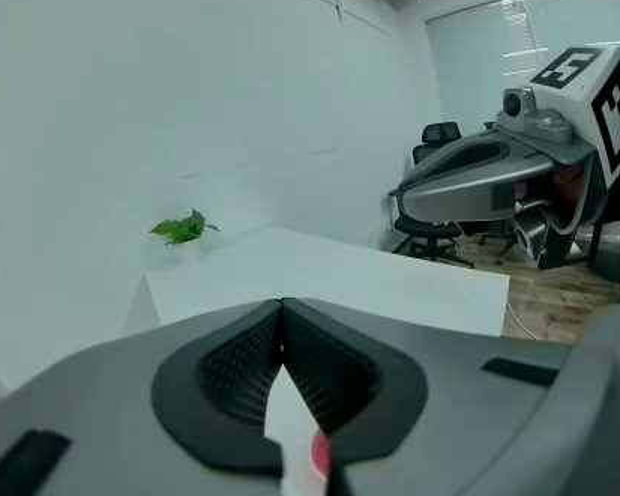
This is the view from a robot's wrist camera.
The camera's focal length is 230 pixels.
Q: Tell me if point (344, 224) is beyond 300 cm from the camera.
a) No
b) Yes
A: a
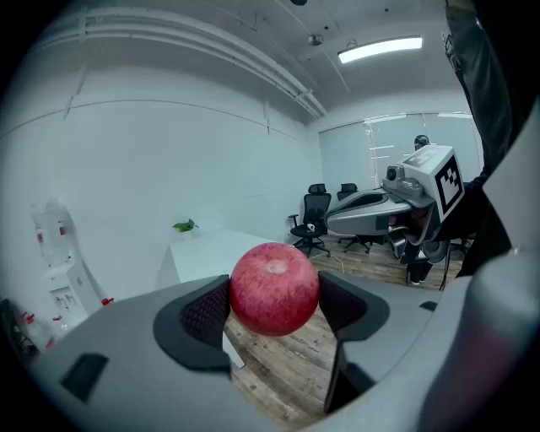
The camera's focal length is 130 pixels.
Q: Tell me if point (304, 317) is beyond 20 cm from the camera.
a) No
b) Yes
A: a
